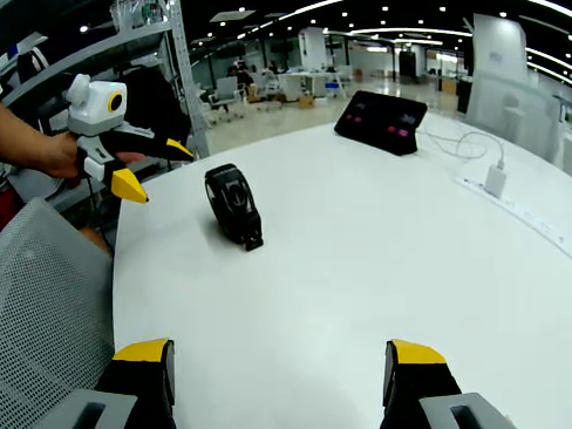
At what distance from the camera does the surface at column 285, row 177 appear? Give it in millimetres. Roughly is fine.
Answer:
430 millimeters
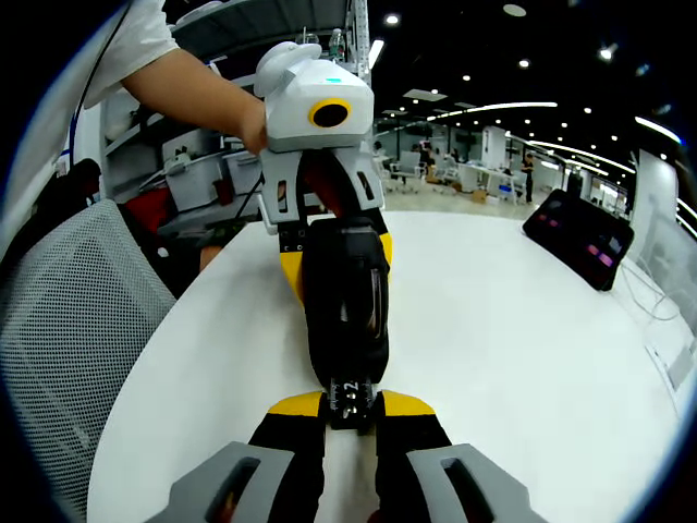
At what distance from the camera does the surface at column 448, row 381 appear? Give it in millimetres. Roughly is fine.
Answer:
127 millimeters
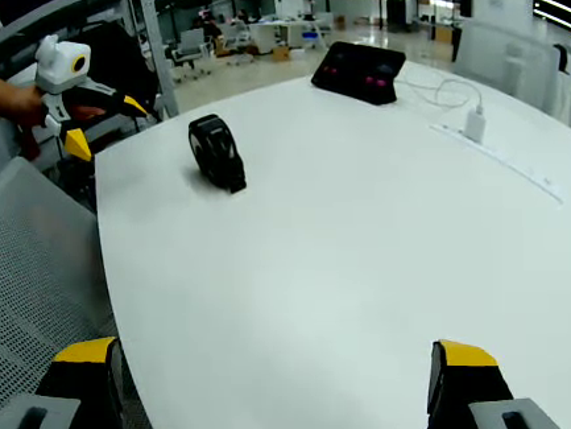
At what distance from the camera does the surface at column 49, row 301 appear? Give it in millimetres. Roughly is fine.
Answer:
190 millimeters
